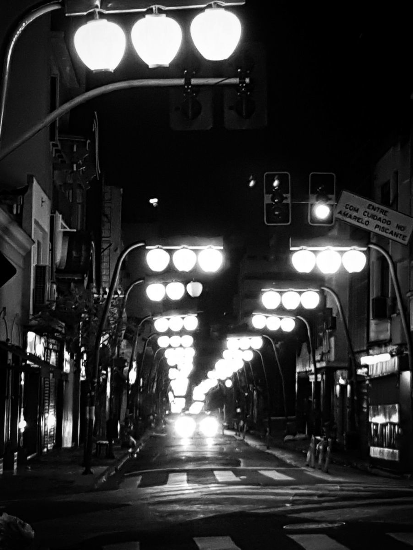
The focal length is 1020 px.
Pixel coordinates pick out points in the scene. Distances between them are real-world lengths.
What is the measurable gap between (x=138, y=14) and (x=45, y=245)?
1186 inches

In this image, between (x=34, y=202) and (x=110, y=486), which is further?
(x=34, y=202)

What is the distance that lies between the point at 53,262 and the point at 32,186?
270 inches

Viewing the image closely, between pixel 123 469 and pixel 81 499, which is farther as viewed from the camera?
pixel 123 469

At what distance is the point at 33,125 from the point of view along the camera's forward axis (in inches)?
545

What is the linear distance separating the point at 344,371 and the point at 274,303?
19320 mm

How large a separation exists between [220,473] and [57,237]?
16.7 metres

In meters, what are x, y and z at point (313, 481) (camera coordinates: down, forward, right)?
(5.52, 27.19, 2.87)

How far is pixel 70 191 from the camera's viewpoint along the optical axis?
5103cm

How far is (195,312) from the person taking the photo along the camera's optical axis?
53.9 meters

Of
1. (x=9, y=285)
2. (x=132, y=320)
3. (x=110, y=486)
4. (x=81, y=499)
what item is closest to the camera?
(x=81, y=499)

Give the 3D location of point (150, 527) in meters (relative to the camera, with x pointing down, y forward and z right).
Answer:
(3.99, 16.06, -0.89)

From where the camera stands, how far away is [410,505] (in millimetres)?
19086

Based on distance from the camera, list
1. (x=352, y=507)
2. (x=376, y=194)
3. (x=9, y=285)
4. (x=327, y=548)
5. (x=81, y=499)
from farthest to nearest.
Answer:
1. (x=376, y=194)
2. (x=9, y=285)
3. (x=81, y=499)
4. (x=352, y=507)
5. (x=327, y=548)

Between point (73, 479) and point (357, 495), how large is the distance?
9.19 metres

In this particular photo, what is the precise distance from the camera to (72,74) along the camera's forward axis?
47.1m

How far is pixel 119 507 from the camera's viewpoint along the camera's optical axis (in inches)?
784

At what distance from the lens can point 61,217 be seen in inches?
1825

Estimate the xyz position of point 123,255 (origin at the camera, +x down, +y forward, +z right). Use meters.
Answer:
(-0.64, 32.99, -2.70)

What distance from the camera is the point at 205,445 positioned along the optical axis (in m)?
56.5

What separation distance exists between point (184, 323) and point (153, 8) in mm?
36279

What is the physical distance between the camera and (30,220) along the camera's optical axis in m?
36.2

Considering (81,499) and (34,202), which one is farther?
(34,202)
